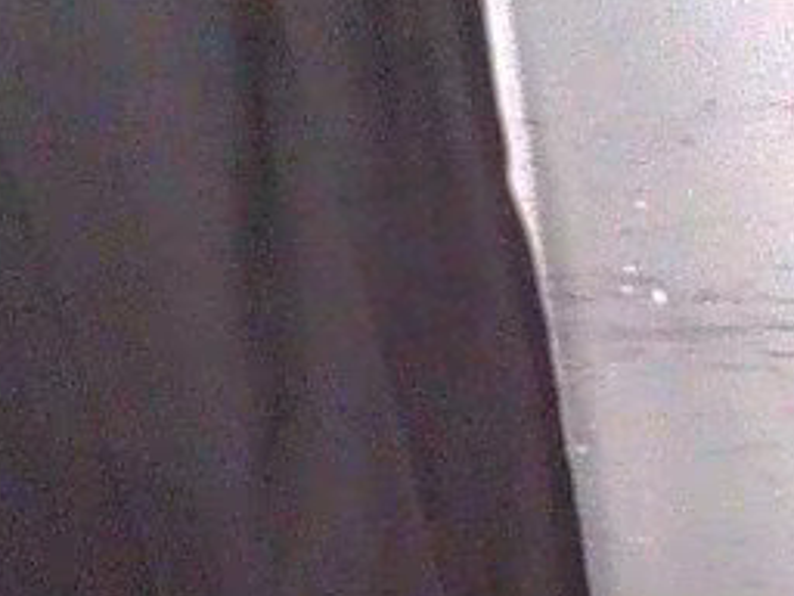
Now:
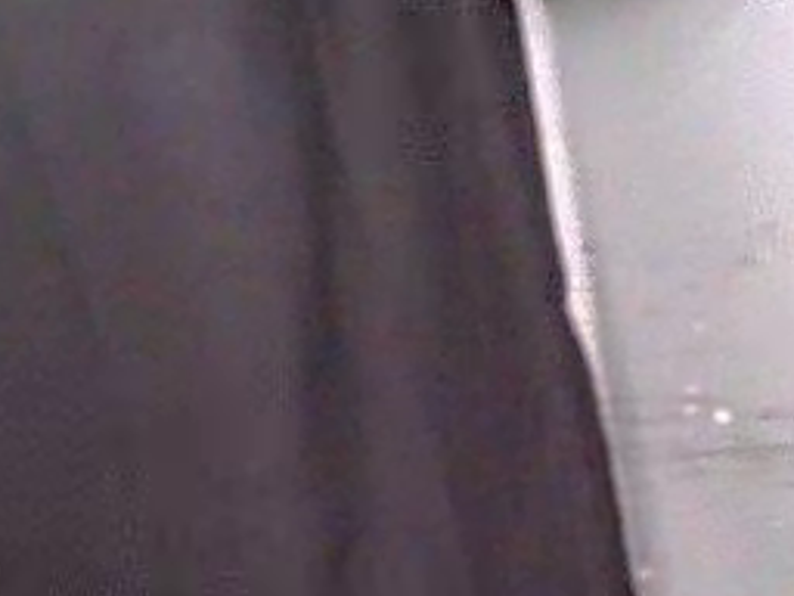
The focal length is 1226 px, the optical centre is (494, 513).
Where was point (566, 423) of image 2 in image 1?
[504, 299]
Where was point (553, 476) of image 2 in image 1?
[491, 352]
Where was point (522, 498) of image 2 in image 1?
[460, 373]
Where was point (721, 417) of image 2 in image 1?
[658, 297]
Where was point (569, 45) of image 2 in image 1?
out of view
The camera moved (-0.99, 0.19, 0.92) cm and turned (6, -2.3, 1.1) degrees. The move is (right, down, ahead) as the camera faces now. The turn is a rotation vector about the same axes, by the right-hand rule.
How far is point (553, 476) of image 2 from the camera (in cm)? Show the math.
Same point in image 1: (491, 352)
Lens distortion: small
Corrected for the turn = (491, 352) rotated by (-6, 2.3, -1.1) degrees = (538, 481)
Parallax in x = 538 − 553 = -15 px
Pixels from centre = 538 − 494 = 44 px
Depth = (focal length × move right − pixels from centre × move ahead) / parallax = (1226 × (-0.99) − 44 × 0.92) / (-15) = (-1213.74 − 40.48) / (-15) = -1254.22 / (-15) = 83.6 cm
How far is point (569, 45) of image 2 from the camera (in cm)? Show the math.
Same point in image 1: out of view, so can't triangulate
Estimated depth ≈ 80.4 cm
